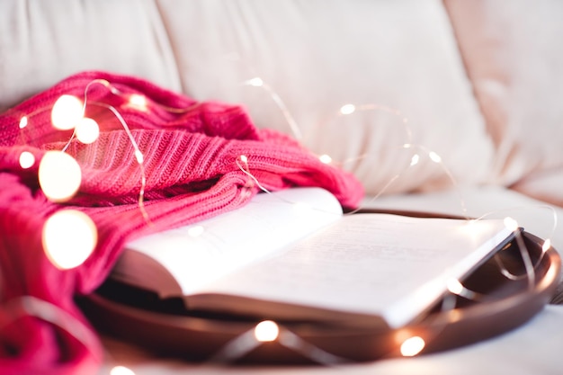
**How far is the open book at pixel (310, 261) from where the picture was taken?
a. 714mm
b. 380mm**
a. 714mm

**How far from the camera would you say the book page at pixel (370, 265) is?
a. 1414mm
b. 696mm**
b. 696mm

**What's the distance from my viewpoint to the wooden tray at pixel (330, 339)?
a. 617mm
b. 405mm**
a. 617mm

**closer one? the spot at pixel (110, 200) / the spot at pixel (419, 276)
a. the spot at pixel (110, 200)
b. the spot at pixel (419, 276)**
b. the spot at pixel (419, 276)

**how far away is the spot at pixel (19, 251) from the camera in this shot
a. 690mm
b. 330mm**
a. 690mm

